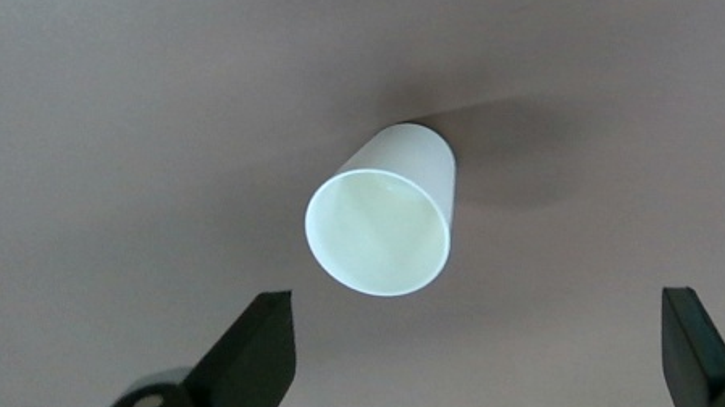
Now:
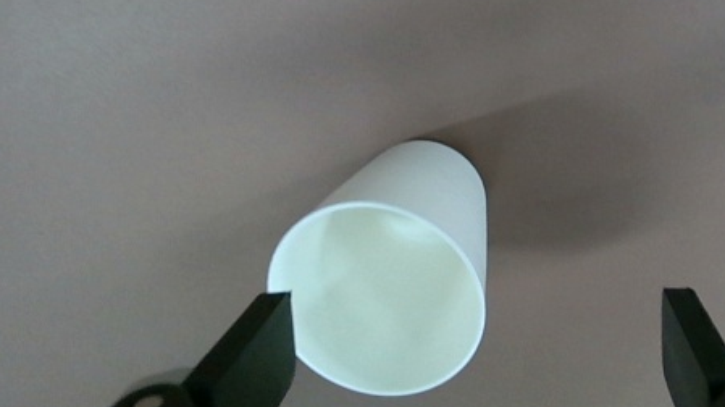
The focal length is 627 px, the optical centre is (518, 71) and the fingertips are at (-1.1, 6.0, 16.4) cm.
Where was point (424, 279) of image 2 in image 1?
[407, 222]
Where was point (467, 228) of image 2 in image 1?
[440, 188]
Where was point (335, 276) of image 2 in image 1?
[347, 220]
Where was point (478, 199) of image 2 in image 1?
[449, 168]
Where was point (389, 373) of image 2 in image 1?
[383, 282]
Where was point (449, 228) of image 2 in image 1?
[428, 188]
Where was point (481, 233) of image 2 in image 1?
[450, 191]
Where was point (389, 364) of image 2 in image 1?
[383, 276]
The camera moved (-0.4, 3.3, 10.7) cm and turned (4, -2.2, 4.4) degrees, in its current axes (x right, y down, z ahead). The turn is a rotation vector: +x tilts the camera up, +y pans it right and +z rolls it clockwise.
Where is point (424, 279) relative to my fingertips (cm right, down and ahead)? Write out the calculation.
Match in image 1: (407, 222)
Lens distortion: small, but the point shifts too little to triangulate reliably
Depth ≈ 26.0 cm
Right of the camera = (x − centre x) × depth ÷ focal length = (424 − 518) × 26.0 ÷ 627 = -3.9 cm
Down from the camera = (y − centre y) × depth ÷ focal length = (279 − 71) × 26.0 ÷ 627 = 8.6 cm
Offset = (right, down, depth) − fingertips = (-3.9, 8.6, 26.0) − (-1.1, 6.0, 16.4) = (-2.8, 2.6, 9.6) cm
Would the fingertips close on that exact spot? no
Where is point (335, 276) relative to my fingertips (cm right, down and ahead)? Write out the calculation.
Match in image 1: (347, 220)
Lens distortion: small
Corrected for the turn = (347, 220) rotated by (-4, 2.2, -4.4) degrees = (383, 277)
Disparity in x = 383 − 335 = 48 px
Pixels from centre = 383 − 518 = -135 px
Depth = (focal length × move right − pixels from centre × move ahead) ÷ disparity = (627 × (-0.4) − (-135) × 10.7) ÷ 48 = (-250.8 − (-1444.5)) ÷ 48 = 1193.7 ÷ 48 = 24.9 cm
Right of the camera = (x − centre x) × depth ÷ focal length = (335 − 518) × 24.9 ÷ 627 = -7.3 cm
Down from the camera = (y − centre y) × depth ÷ focal length = (276 − 71) × 24.9 ÷ 627 = 8.1 cm
Offset = (right, down, depth) − fingertips = (-7.3, 8.1, 24.9) − (-1.1, 6.0, 16.4) = (-6.2, 2.1, 8.5) cm
Would the fingertips close on that exact spot? no
